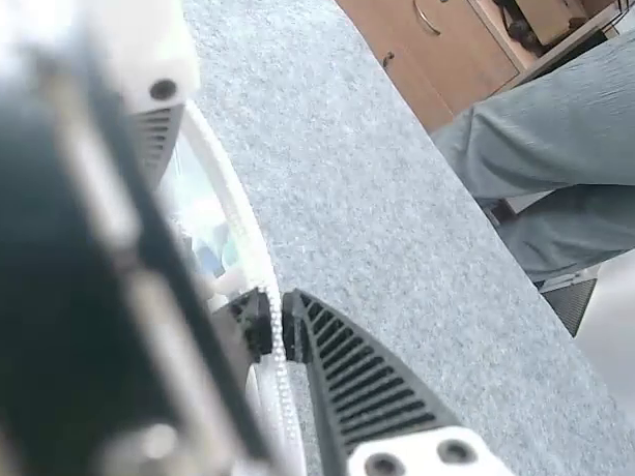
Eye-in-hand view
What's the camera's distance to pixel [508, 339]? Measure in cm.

47.3 cm.

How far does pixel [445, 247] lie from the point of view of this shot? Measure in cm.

47.9 cm.

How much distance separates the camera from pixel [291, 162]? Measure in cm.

41.4 cm.

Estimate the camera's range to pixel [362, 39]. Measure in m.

0.545 m.

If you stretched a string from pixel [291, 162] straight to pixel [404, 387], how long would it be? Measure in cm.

33.9 cm.

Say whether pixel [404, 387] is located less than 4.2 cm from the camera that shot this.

No.

